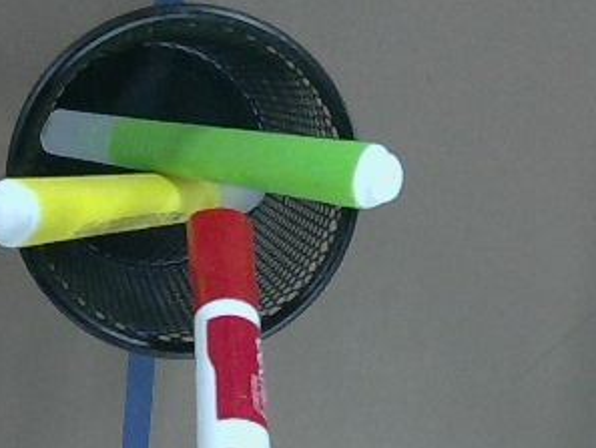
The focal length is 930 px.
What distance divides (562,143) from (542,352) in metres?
0.080

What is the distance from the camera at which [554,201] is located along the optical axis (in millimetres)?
362

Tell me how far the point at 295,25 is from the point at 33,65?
0.299 feet

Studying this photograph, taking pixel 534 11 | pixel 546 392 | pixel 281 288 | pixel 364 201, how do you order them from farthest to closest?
pixel 546 392, pixel 534 11, pixel 281 288, pixel 364 201

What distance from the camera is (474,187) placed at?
0.353 m

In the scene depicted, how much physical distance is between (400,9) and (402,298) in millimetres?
104

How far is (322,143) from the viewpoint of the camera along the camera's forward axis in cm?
20.8

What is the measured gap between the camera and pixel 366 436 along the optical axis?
361mm

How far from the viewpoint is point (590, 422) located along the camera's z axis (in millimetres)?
382

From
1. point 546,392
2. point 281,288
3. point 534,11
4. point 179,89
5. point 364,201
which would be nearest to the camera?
point 364,201

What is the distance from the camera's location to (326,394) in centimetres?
35.4

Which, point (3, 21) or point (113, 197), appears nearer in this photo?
point (113, 197)

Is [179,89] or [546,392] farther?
[546,392]

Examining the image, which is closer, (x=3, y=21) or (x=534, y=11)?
(x=3, y=21)

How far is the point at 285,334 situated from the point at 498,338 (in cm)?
8.3

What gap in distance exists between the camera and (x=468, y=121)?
34.8 cm

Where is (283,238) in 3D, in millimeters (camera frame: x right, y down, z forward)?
(-4, 4, 269)

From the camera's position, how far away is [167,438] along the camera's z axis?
34.3 cm

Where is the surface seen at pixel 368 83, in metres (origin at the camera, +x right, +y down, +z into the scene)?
(0.024, -0.049, 0.337)

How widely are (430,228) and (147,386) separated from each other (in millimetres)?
120

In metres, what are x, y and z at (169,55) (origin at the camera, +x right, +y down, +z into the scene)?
(-0.041, -0.053, 0.294)

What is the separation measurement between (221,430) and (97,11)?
181 mm

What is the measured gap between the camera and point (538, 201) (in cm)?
36.0
